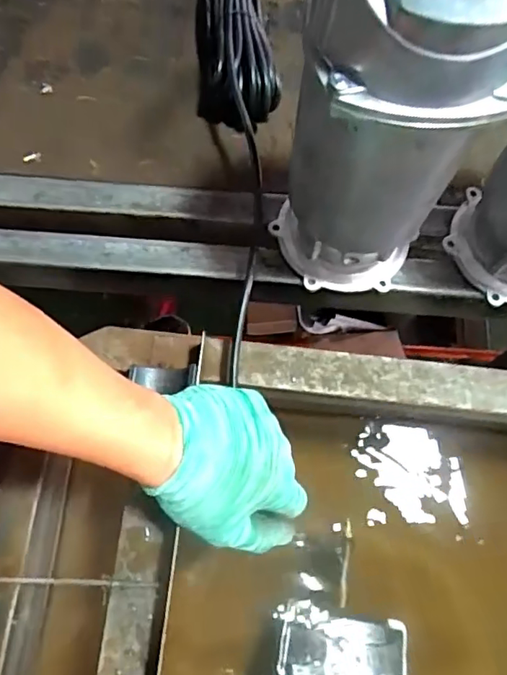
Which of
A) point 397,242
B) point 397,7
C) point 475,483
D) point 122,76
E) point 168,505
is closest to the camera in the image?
point 397,7

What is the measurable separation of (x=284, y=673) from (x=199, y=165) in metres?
0.489

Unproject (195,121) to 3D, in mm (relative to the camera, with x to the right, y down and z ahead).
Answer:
(-63, -234, 583)

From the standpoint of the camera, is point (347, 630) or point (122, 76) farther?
point (122, 76)

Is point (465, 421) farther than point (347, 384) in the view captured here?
Yes

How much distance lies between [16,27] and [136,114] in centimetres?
16.3

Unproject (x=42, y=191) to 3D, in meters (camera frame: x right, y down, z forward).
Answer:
(-0.214, -0.148, 0.548)

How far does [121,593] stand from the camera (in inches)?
16.51

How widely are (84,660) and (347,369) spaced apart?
38.9cm

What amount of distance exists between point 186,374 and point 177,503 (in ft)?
0.413

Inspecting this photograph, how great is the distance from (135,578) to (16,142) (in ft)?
1.465

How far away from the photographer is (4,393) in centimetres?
26.4

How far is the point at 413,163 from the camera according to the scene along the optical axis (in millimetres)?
340

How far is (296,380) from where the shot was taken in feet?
1.607

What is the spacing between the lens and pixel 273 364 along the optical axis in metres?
0.492

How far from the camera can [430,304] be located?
54.4 cm

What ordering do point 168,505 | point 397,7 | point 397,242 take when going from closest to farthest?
point 397,7, point 168,505, point 397,242

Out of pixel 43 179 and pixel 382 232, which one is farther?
pixel 43 179

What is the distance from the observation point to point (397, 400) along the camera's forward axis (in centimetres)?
48.9

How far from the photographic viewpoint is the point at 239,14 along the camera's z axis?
1.754ft

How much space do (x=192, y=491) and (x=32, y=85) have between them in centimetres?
47.9

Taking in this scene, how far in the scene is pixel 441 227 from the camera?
54.8 cm

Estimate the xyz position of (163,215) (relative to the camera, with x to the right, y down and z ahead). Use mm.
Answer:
(-90, -122, 543)
